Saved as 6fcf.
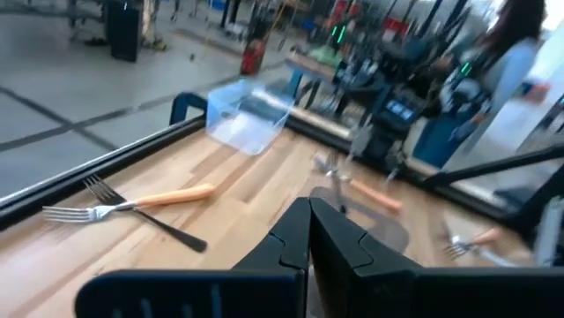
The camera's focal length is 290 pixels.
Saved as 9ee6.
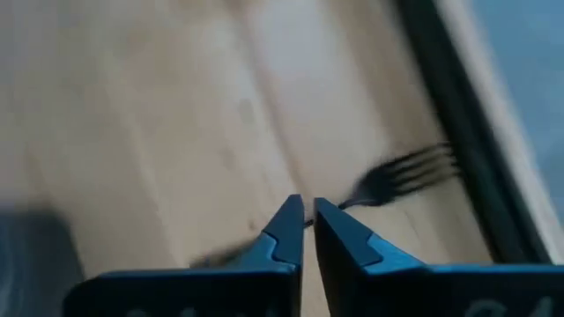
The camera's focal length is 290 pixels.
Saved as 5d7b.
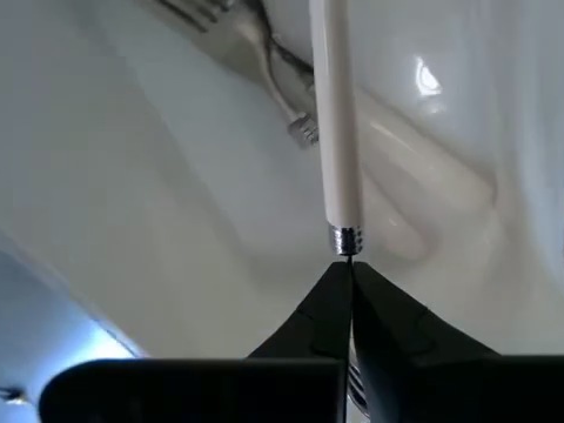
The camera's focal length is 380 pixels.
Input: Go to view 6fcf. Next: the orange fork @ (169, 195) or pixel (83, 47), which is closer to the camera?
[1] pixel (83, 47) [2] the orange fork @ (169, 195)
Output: [2]
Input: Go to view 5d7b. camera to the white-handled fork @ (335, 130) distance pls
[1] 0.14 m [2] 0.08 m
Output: [2]
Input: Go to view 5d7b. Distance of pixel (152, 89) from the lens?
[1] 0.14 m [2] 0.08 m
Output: [1]
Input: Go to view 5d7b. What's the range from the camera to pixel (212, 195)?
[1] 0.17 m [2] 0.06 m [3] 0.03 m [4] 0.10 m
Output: [1]
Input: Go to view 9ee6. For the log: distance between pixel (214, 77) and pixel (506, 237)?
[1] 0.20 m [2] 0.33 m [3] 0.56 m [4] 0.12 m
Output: [1]
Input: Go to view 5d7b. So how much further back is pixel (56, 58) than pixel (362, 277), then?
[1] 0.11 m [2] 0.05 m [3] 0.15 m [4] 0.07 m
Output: [2]
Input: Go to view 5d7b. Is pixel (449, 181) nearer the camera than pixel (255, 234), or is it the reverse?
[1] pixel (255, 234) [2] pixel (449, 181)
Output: [2]
